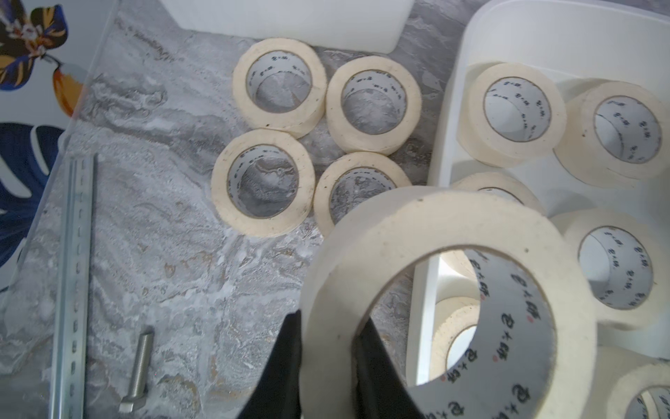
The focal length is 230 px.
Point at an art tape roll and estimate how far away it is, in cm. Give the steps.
Position in the image: (375, 73)
Endpoints: (326, 101), (421, 108)
Span in the image = sqrt((421 - 326)^2 + (108 - 101)^2) = 95 px
Actual span ≈ 11.3 cm
Depth = focal length * actual span / span in the image = 230 * 11.3 / 95 = 27.4 cm
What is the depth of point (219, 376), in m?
0.26
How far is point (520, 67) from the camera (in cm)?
28.8
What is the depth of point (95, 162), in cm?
29.8
